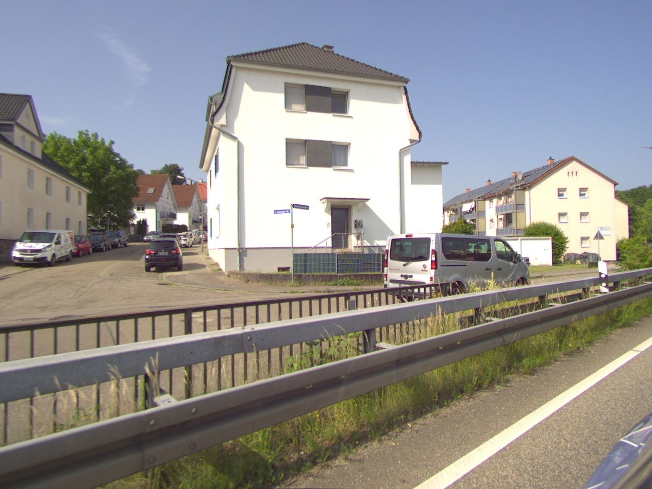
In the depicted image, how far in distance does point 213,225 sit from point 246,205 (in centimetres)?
656

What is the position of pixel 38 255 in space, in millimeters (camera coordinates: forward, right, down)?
(21373, -15666, 593)

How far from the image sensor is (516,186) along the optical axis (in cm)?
4638

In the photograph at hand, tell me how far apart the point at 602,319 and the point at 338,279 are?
35.4ft

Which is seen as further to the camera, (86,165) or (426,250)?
(86,165)

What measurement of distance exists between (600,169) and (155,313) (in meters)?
50.4

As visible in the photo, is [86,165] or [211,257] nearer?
[211,257]

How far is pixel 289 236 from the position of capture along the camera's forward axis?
20386 mm

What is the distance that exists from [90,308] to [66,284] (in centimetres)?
566

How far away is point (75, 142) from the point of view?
50259 millimetres

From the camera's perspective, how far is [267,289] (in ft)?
48.9

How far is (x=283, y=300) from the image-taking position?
1237 cm

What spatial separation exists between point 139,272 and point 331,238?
9655mm

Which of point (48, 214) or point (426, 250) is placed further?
point (48, 214)

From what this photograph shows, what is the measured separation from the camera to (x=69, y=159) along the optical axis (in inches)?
1891

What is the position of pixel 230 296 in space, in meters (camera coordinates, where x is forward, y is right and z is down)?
(13.20, -3.17, 1.63)

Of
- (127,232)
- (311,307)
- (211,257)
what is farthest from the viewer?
(127,232)

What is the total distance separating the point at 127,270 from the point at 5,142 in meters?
13.8

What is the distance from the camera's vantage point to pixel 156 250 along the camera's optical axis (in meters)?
19.5

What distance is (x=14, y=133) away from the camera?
27.0 metres

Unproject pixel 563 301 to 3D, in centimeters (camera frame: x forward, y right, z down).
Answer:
(629, 357, 82)

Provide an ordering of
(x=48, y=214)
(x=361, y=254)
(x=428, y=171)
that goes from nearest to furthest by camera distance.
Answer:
(x=361, y=254) < (x=48, y=214) < (x=428, y=171)

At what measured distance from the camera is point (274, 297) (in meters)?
13.1
